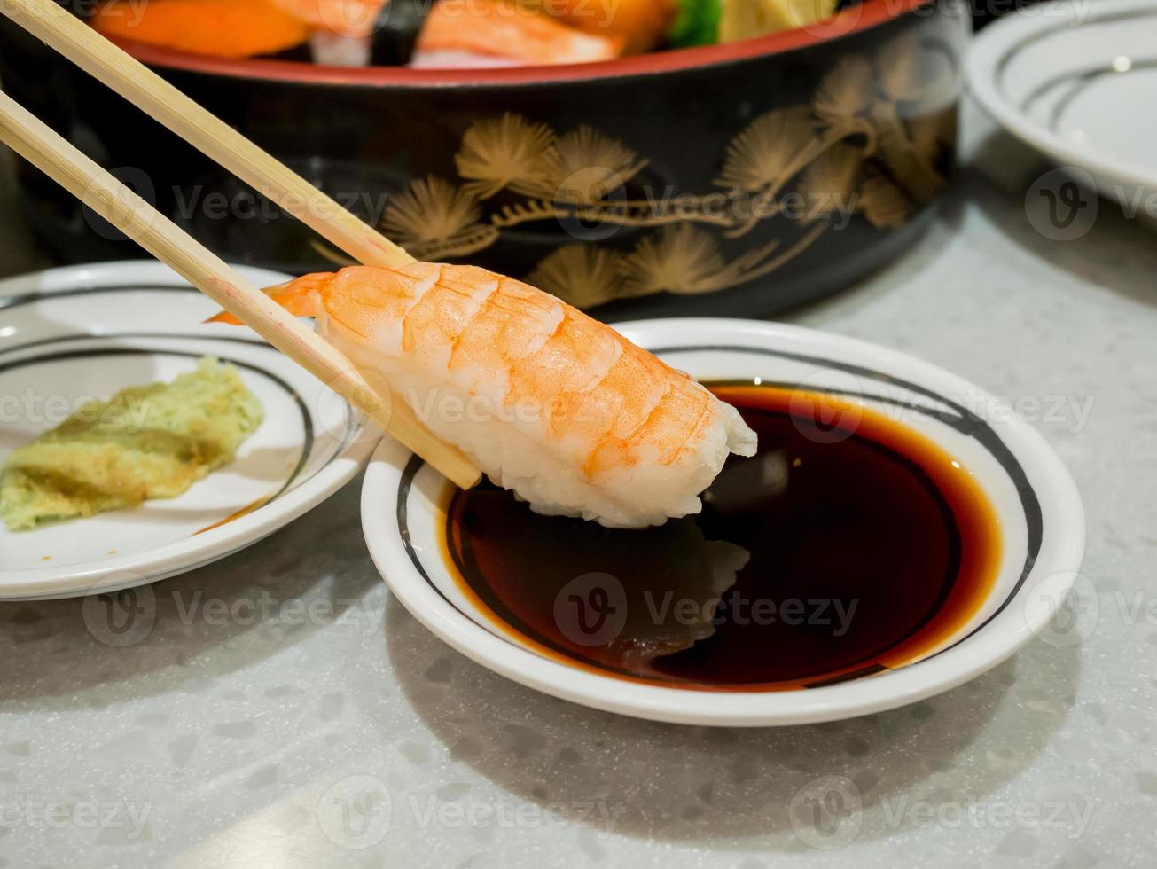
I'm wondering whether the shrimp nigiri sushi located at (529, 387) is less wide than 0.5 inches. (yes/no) no
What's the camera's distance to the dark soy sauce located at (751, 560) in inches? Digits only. 9.5
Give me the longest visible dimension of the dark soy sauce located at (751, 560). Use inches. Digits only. 3.0
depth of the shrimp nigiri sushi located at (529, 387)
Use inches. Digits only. 9.1
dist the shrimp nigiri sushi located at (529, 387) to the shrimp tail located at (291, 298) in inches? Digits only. 1.5
